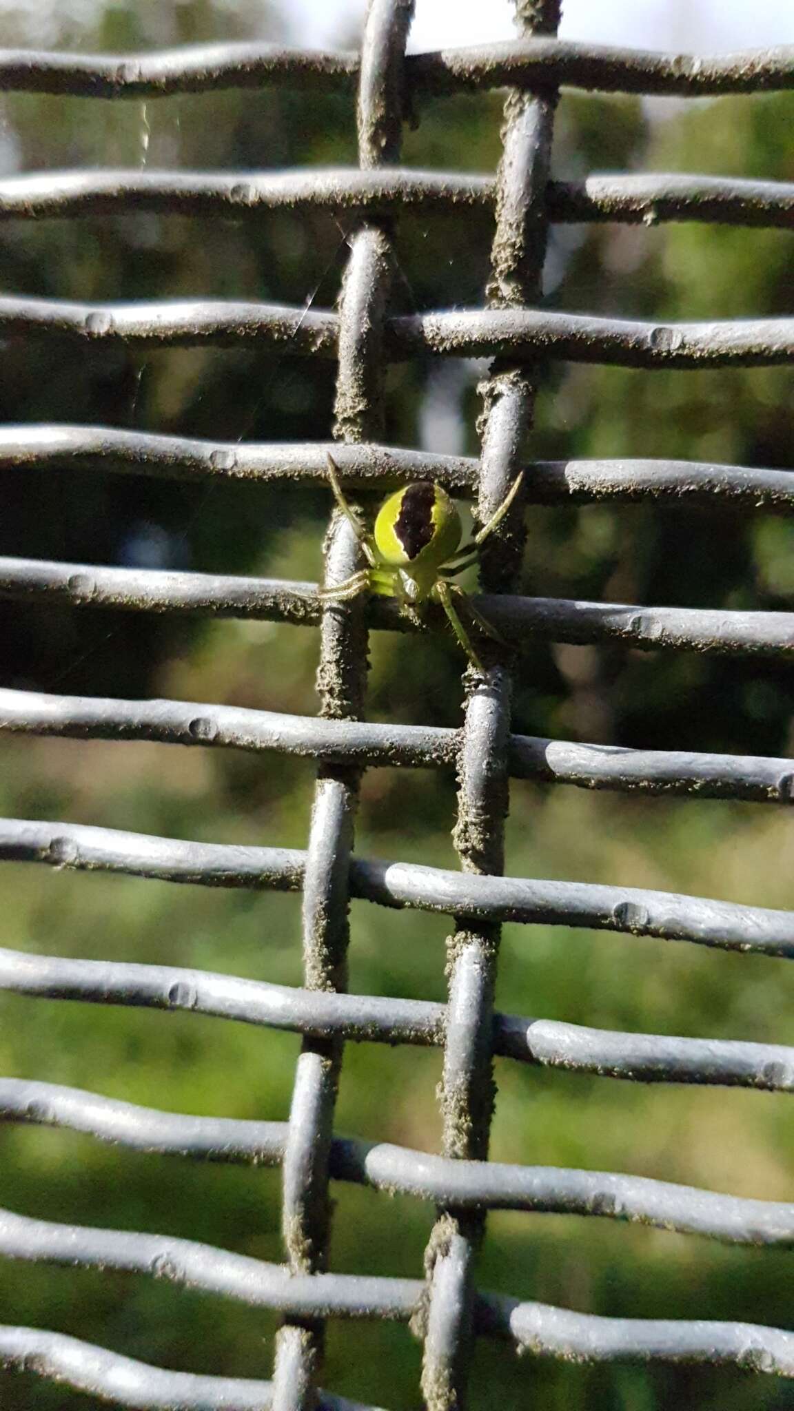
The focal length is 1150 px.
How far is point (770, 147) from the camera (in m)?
0.099
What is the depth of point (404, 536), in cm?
7.2
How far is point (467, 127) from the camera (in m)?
0.087
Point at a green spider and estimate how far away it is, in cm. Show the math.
Position in the image: (415, 552)
Edges: (328, 476), (500, 639)
Apparent size = sqrt((500 - 328)^2 + (639 - 476)^2) = 237 px
Physical size ≈ 1.5 cm
Depth = focal length * physical size / apparent size = 1150 * 1.5 / 237 = 7.3 cm
